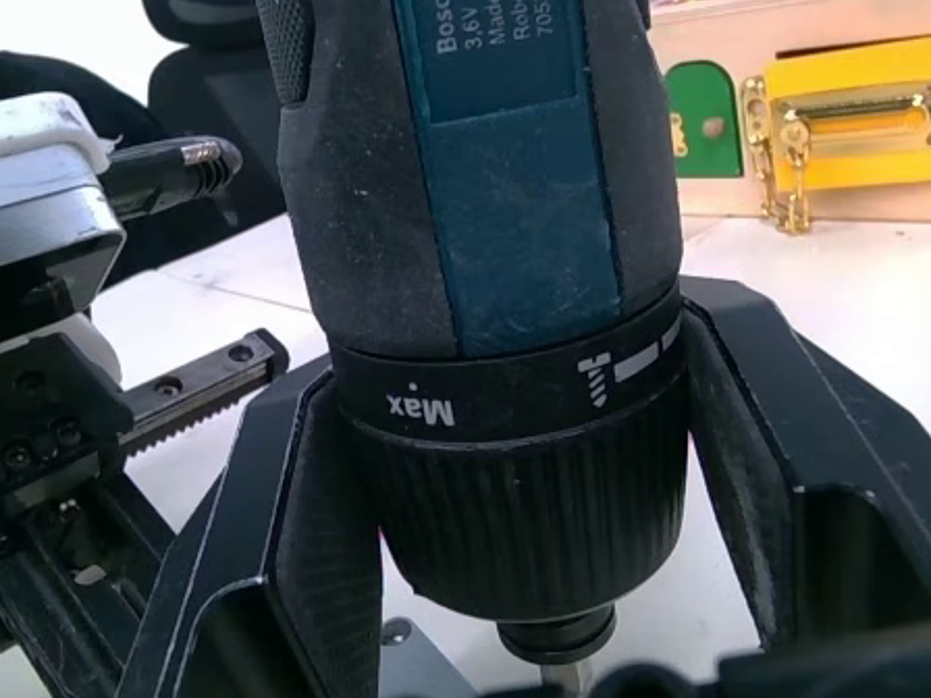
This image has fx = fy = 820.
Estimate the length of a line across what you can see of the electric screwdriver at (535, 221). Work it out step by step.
Physical size ≈ 3.5 cm
Opposite edges: (299, 251), (677, 203)
Apparent size = √((677 - 299)² + (251 - 203)²) = 381 px
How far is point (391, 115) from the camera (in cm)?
6.6
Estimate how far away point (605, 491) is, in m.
0.078
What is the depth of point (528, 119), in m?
0.066
